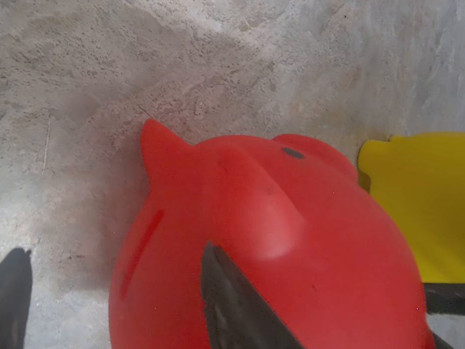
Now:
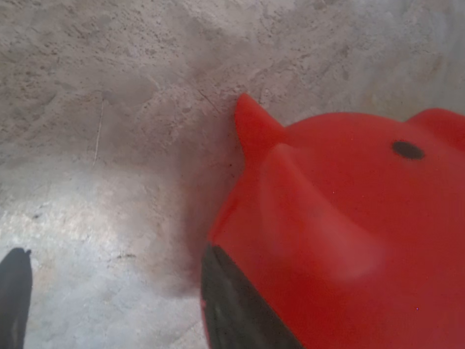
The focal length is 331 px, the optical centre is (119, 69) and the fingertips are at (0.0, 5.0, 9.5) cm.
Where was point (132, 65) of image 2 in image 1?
[76, 85]
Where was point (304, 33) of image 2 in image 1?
[232, 52]
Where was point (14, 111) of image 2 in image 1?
out of view
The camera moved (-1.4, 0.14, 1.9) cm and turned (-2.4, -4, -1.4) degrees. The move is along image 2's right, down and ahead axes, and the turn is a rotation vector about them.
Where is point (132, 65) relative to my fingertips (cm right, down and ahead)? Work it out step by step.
Same point in image 1: (76, 85)
Lens distortion: small
With the camera's turn undone = (76, 85) rotated by (2.4, 4, 1.4) degrees = (99, 70)
Disparity in x = 99 − 132 = -33 px
Pixels from centre = 99 − 119 = -20 px
Depth = (focal length × move right − pixels from centre × move ahead) / disparity = (331 × (-1.4) − (-20) × 1.9) / (-33) = (-463.4 − (-38)) / (-33) = -425.4 / (-33) = 12.9 cm
Right of the camera = (x − centre x) × depth / focal length = (132 − 119) × 12.9 / 331 = 0.5 cm
Down from the camera = (y − centre y) × depth / focal length = (65 − 69) × 12.9 / 331 = -0.2 cm
From the fingertips = (right, down, depth) − fingertips = (0.5, -0.2, 12.9) − (0.0, 5.0, 9.5) = (0.5, -5.2, 3.4) cm
Would the fingertips close on that exact spot? no
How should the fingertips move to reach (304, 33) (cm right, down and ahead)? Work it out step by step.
Same point in image 1: (232, 52)
Lens distortion: small
With the camera's turn undone = (232, 52) rotated by (2.4, 4, 1.4) degrees = (259, 41)
Disparity in x = 259 − 304 = -45 px
Pixels from centre = 259 − 119 = 140 px
Depth = (focal length × move right − pixels from centre × move ahead) / disparity = (331 × (-1.4) − 140 × 1.9) / (-45) = (-463.4 − 266) / (-45) = -729.4 / (-45) = 16.2 cm
Right of the camera = (x − centre x) × depth / focal length = (304 − 119) × 16.2 / 331 = 9.1 cm
Down from the camera = (y − centre y) × depth / focal length = (33 − 69) × 16.2 / 331 = -1.8 cm
From the fingertips = (right, down, depth) − fingertips = (9.1, -1.8, 16.2) − (0.0, 5.0, 9.5) = (9.1, -6.8, 6.7) cm
Would the fingertips close on that exact spot? no
